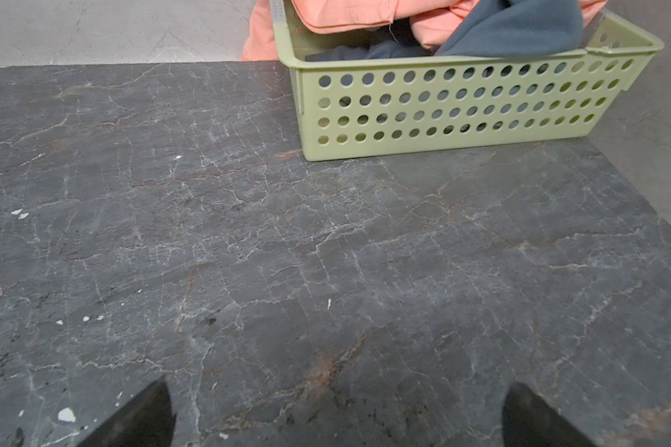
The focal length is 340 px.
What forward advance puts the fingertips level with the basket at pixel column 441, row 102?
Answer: 197 mm
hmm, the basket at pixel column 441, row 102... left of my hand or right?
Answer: right
